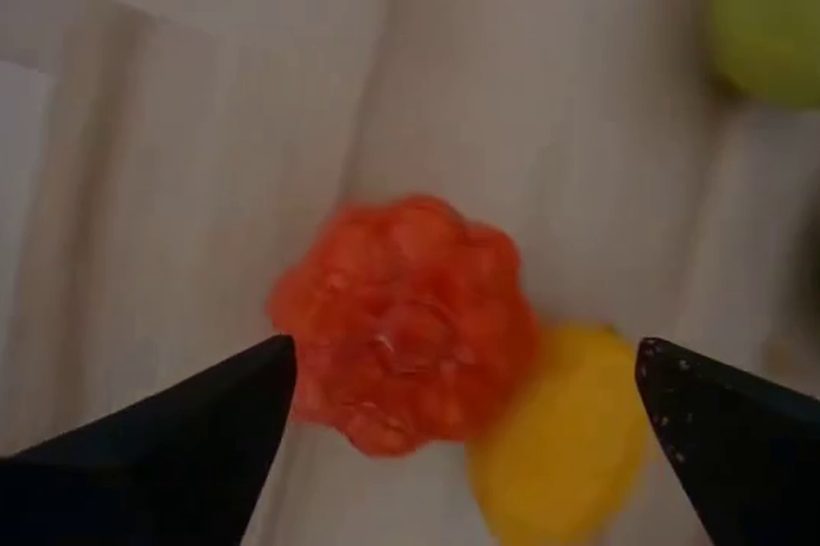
- To get the tool pointing straight at the green apple located at 814,53, which way do I go and by how much? A rough figure will do.
- Right: 10cm, then up: 7cm.
- Estimate how much forward motion is left before the fingertips come level with the green apple located at 814,53. A rough figure will do.
- 6cm.
